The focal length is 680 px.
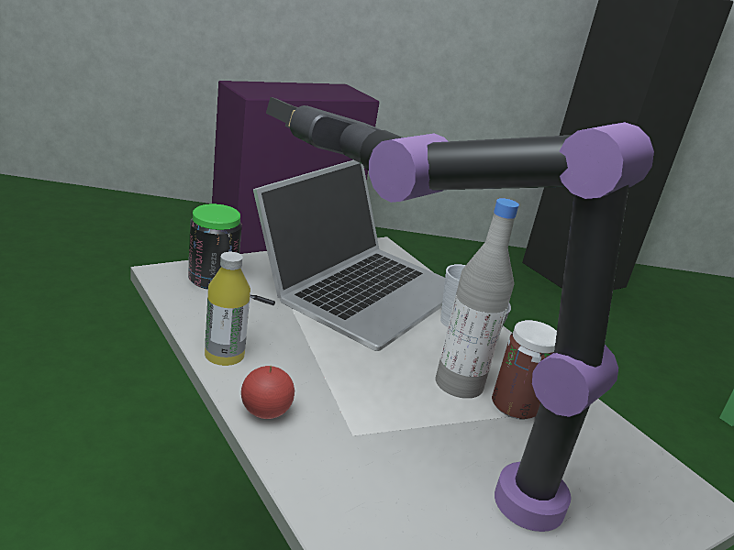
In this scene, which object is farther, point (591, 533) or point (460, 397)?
point (460, 397)

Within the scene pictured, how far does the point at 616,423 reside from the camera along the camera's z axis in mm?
1017

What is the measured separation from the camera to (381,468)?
33.63 inches

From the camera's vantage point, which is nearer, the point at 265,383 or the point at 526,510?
the point at 526,510

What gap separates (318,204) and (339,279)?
144 millimetres

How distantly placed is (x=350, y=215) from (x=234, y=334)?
0.441 meters

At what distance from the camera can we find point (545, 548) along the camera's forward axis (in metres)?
0.780

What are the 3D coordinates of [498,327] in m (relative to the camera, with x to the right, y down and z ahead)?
(0.189, 0.076, 0.970)

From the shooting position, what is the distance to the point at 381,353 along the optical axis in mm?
1087

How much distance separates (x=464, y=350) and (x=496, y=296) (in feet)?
0.322

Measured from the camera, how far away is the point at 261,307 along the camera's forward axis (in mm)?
1155

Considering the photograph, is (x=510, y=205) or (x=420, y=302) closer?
(x=510, y=205)

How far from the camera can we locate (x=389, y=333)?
1.122 meters

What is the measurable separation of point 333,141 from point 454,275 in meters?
0.455

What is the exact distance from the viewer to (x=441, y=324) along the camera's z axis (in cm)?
119.7

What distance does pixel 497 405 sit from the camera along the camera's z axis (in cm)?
99.4

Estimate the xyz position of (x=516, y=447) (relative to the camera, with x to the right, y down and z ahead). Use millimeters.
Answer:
(205, 238, 932)
